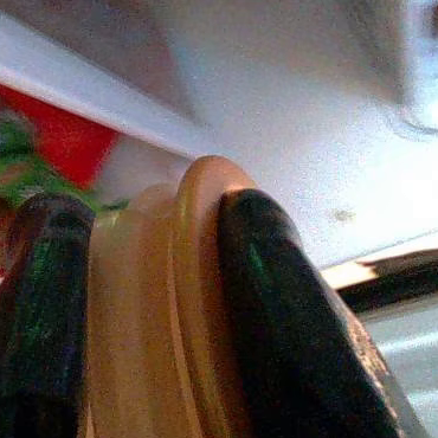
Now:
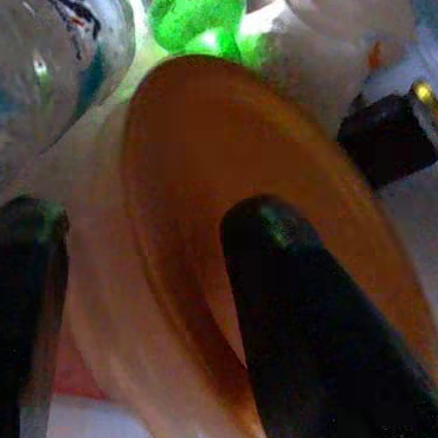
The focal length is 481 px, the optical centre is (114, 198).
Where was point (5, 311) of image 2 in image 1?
on the gripper
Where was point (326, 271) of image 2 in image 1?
on the gripper
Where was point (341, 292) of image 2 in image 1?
on the gripper
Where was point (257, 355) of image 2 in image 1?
on the gripper
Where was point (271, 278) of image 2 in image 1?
on the gripper
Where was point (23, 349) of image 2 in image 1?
on the gripper
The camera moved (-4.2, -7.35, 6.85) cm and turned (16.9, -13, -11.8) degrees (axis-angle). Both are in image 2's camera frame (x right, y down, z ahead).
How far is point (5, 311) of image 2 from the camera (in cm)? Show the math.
Match in image 1: it moves with the camera, so can't triangulate
Depth: about 6.6 cm
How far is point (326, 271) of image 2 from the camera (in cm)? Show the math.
Match in image 1: it moves with the camera, so can't triangulate
Depth: about 7.3 cm
